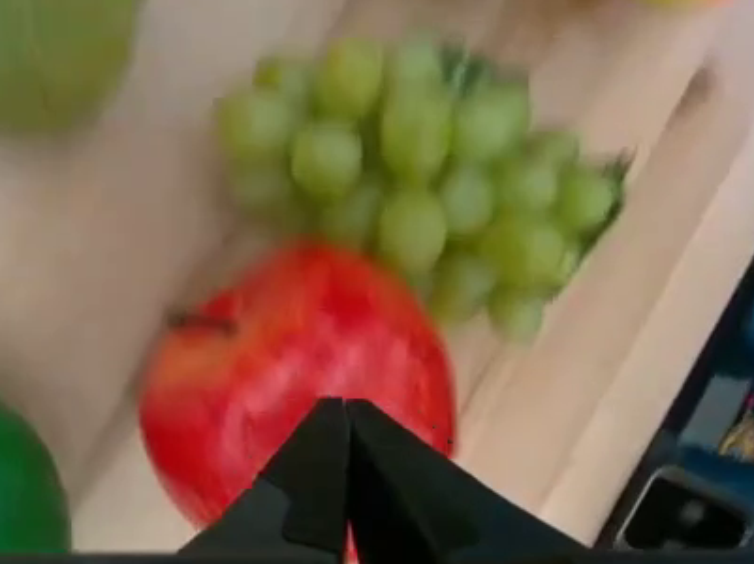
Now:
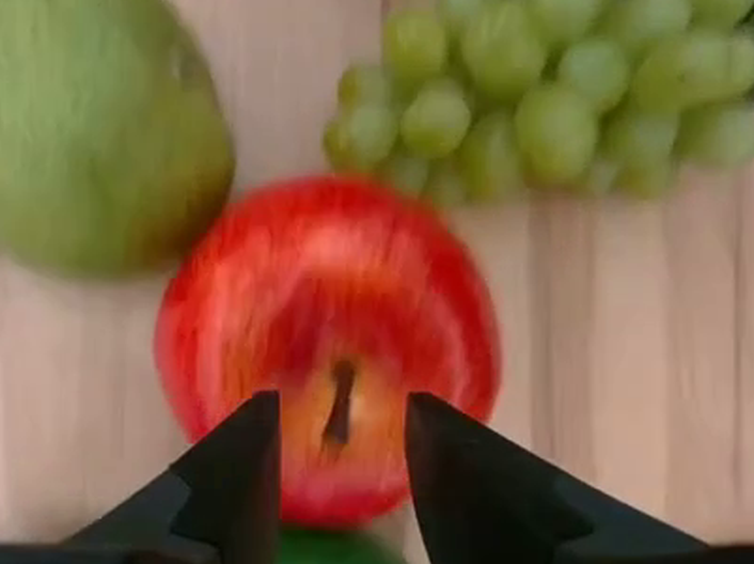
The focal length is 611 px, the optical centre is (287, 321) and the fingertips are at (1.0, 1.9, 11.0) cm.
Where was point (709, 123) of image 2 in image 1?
[517, 299]
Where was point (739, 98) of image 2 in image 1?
[545, 291]
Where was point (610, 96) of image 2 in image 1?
[465, 231]
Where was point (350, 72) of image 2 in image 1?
[277, 59]
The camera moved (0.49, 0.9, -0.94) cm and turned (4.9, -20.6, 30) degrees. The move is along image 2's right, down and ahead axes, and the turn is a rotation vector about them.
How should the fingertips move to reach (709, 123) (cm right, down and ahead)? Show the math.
In image 1: (517, 299)
Lens distortion: too large to triangulate
Depth by eye ≈ 15.4 cm
Right of the camera ≈ 10.8 cm
Down from the camera ≈ -5.1 cm
From the fingertips = (right, down, depth) − fingertips = (10.8, -5.1, 15.4) − (1.0, 1.9, 11.0) = (9.8, -7.0, 4.4) cm
Would closing now pinch that exact spot? no
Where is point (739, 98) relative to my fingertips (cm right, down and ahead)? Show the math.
In image 1: (545, 291)
Lens distortion: too large to triangulate
Depth by eye ≈ 15.3 cm
Right of the camera ≈ 11.5 cm
Down from the camera ≈ -5.7 cm
From the fingertips = (right, down, depth) − fingertips = (11.5, -5.7, 15.3) − (1.0, 1.9, 11.0) = (10.5, -7.6, 4.3) cm
Would closing now pinch that exact spot? no
